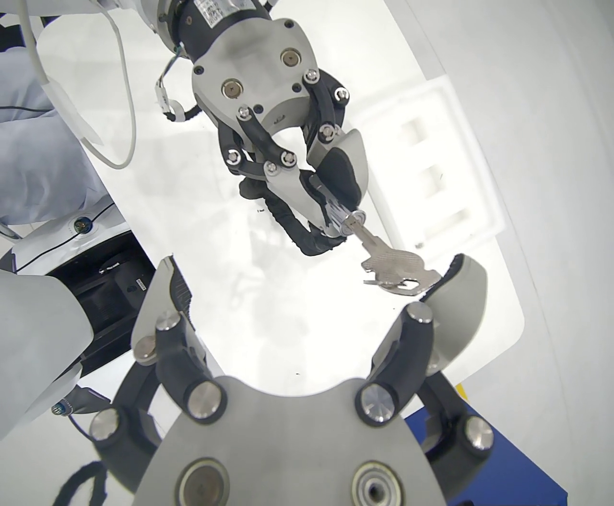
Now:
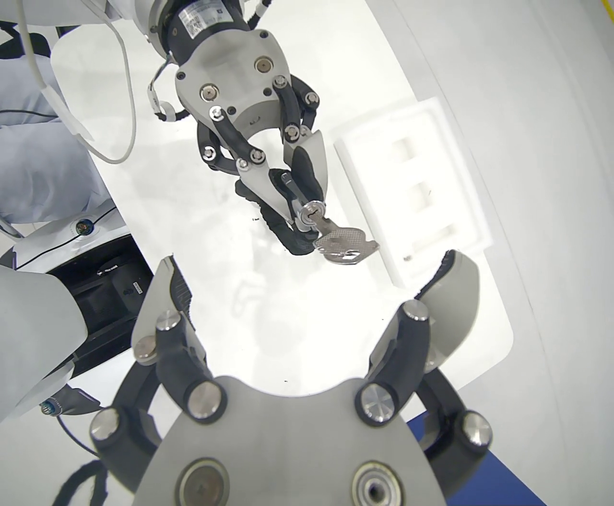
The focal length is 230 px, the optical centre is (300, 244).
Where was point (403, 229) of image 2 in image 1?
[414, 216]
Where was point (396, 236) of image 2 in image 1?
[407, 224]
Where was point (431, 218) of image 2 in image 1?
[443, 204]
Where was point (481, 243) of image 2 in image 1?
[493, 228]
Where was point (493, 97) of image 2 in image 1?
[497, 77]
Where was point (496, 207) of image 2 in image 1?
[501, 190]
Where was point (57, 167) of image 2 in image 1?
[50, 164]
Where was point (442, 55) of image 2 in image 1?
[443, 33]
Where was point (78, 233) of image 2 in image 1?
[77, 231]
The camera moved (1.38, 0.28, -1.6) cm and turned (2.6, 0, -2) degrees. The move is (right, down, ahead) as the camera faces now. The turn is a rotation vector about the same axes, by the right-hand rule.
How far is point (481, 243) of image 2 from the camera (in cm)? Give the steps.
In image 1: (493, 228)
Lens distortion: too large to triangulate
Estimated depth ~ 42.8 cm
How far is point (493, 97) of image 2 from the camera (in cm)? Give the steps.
In image 1: (497, 77)
Lens distortion: too large to triangulate
Estimated depth ~ 110.1 cm
